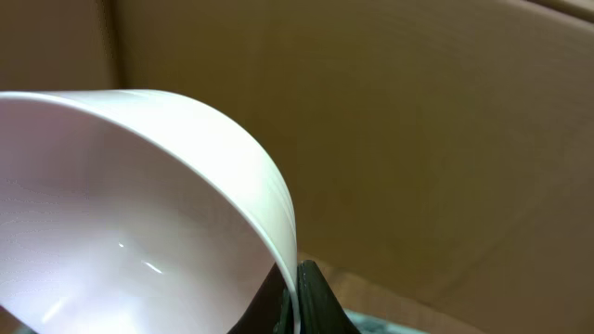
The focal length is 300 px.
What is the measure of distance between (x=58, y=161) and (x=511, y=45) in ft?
1.142

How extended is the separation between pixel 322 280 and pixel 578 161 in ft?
1.221

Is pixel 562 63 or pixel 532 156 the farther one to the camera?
pixel 532 156

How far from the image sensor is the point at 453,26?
27.7cm

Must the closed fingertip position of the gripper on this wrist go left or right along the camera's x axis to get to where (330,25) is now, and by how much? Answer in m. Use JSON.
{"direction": "right", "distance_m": 0.037}

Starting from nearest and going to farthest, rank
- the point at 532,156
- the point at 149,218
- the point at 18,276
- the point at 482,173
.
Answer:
the point at 18,276, the point at 149,218, the point at 532,156, the point at 482,173

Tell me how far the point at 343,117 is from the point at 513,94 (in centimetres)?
17.1

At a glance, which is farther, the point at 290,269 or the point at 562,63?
the point at 562,63

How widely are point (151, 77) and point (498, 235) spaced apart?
50.2 centimetres

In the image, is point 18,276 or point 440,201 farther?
point 440,201

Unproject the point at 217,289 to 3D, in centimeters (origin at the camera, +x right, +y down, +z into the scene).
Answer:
(-3.7, 5.9, 14.4)

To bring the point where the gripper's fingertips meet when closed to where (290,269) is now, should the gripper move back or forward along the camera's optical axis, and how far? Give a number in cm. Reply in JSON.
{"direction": "back", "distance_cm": 1.7}

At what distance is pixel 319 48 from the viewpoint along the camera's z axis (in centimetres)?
32.0

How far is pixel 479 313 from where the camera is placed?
47.7cm

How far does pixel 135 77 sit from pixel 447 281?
54.5 centimetres

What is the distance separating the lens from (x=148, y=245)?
147mm

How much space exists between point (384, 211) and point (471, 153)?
13.7 cm

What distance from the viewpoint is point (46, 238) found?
121 millimetres

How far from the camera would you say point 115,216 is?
5.44 inches

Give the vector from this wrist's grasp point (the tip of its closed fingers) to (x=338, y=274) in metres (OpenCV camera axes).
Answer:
(0.074, 0.148, 0.412)

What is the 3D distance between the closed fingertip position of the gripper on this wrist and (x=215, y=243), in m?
0.066

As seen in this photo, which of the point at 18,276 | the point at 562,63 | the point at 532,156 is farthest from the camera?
the point at 532,156

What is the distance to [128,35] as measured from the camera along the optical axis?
37.2 centimetres

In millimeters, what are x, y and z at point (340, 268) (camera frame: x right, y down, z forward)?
(79, 176, 515)

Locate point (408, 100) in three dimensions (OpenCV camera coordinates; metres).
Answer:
(0.125, -0.071, 0.328)

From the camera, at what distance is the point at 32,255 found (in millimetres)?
119

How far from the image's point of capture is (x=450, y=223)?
404mm
